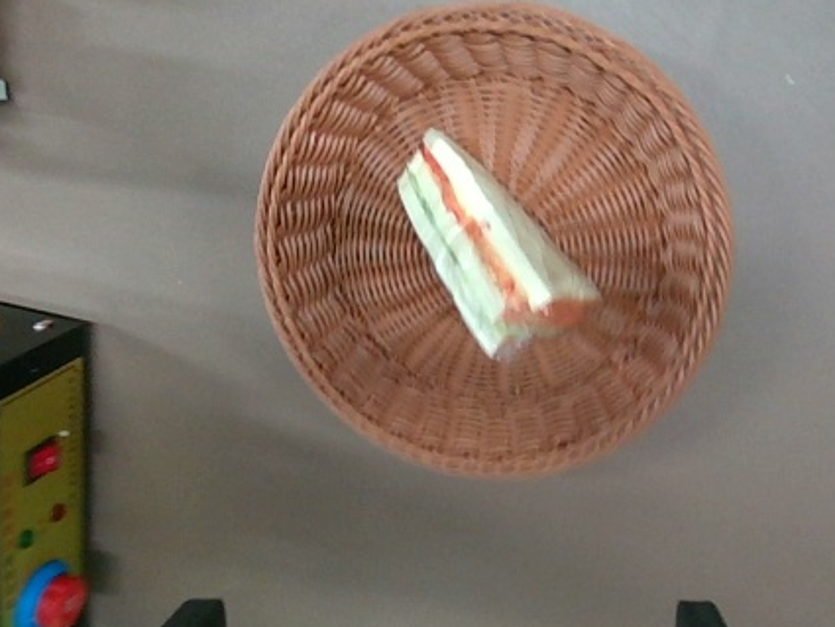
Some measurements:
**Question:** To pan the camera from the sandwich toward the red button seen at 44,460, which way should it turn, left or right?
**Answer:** left

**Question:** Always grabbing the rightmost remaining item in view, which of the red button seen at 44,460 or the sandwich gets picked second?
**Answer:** the red button

